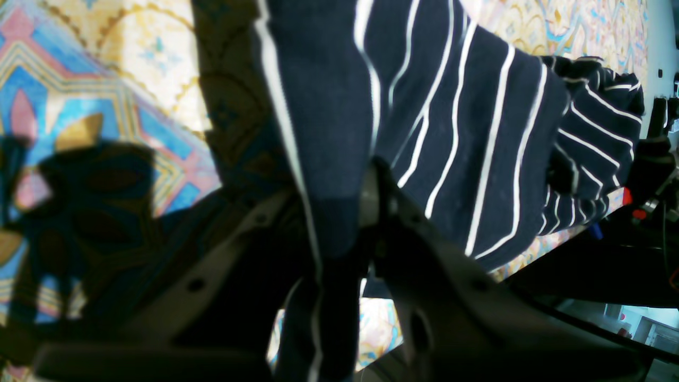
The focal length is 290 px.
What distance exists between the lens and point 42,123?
0.089 meters

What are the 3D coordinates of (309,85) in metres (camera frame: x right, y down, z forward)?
(-0.011, -0.034, 0.091)

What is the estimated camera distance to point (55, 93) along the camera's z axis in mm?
88

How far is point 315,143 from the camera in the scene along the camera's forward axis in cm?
9.2

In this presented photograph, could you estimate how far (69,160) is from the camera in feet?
0.309

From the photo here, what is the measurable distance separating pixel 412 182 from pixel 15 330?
17.4cm

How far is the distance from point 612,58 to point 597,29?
0.250 feet

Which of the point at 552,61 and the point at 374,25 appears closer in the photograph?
the point at 374,25

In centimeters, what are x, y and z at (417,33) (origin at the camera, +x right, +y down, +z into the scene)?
(3.5, -7.9, 14.0)

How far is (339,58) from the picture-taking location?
0.313 ft

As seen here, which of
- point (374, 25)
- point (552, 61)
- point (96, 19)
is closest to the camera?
point (96, 19)

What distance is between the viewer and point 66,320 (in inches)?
4.03

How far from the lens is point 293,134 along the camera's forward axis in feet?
0.297

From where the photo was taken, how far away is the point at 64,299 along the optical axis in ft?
0.332

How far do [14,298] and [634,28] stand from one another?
0.630m

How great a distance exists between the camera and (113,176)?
0.332 feet

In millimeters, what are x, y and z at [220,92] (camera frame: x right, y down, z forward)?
(-49, -40, 113)

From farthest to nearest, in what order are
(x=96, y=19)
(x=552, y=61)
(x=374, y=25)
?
1. (x=552, y=61)
2. (x=374, y=25)
3. (x=96, y=19)

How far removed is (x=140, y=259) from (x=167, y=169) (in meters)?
0.037

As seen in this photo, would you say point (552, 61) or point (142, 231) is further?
point (552, 61)

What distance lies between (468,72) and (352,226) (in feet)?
0.451

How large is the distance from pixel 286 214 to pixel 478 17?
19.6 centimetres

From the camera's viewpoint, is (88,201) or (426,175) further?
(426,175)
